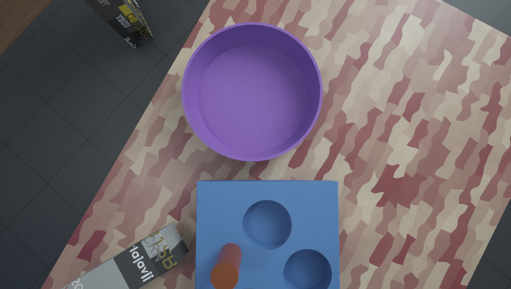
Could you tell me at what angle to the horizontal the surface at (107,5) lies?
90°
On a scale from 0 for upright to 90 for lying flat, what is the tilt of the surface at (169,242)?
1°
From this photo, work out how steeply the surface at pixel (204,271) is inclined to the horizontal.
0°
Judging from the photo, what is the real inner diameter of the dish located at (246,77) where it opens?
11 cm
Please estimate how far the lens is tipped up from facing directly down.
4°
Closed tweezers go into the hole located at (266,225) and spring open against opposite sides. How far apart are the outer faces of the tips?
4 cm
